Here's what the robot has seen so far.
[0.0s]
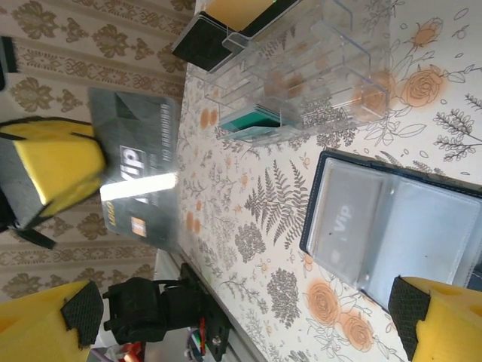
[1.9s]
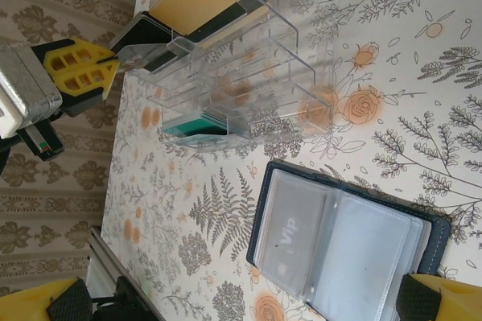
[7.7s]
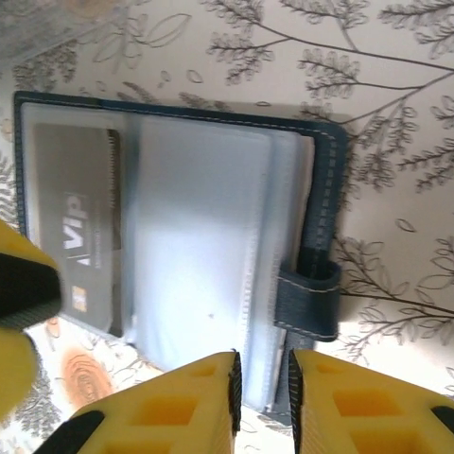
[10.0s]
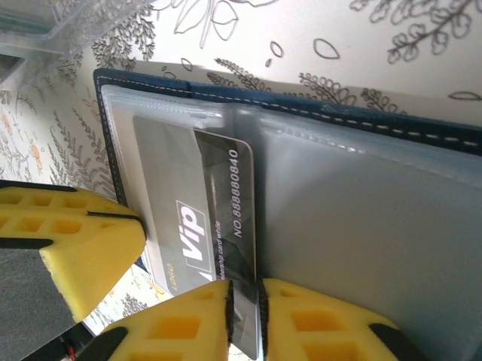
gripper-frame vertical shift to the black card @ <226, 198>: 3.1 cm up
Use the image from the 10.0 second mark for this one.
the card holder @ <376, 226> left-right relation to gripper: right
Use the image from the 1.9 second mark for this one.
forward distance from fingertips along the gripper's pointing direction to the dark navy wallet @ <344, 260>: 10.9 cm
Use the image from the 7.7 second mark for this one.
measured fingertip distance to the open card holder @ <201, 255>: 4.8 cm
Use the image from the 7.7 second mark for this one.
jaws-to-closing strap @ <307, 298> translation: 1.3 cm to the right; 0.7 cm up; 1.9 cm forward
